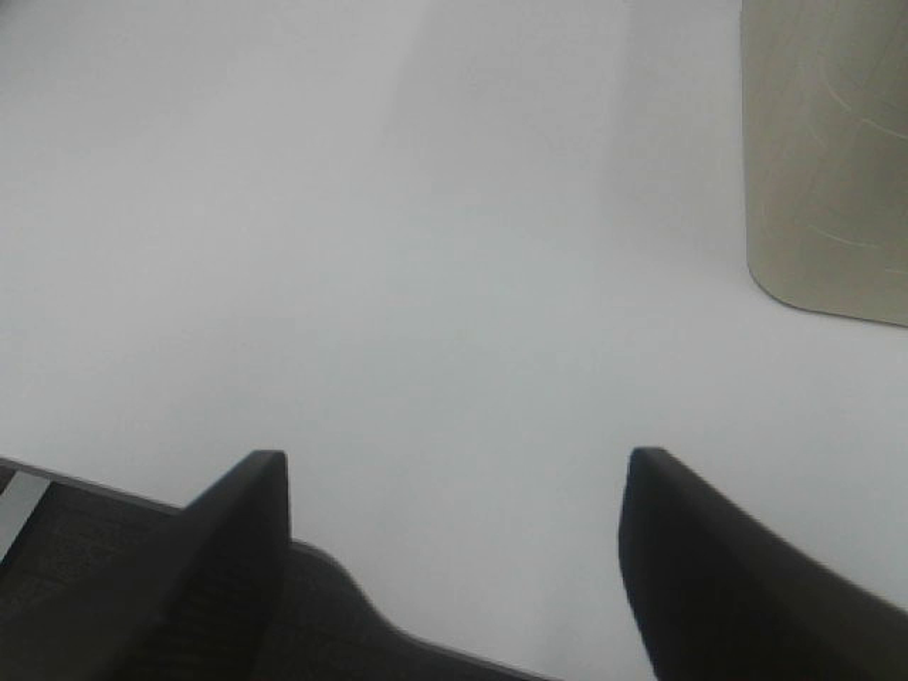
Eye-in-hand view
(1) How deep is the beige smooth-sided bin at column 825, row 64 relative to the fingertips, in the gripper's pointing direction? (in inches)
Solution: 7.9
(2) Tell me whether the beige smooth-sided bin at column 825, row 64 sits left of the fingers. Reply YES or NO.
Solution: NO
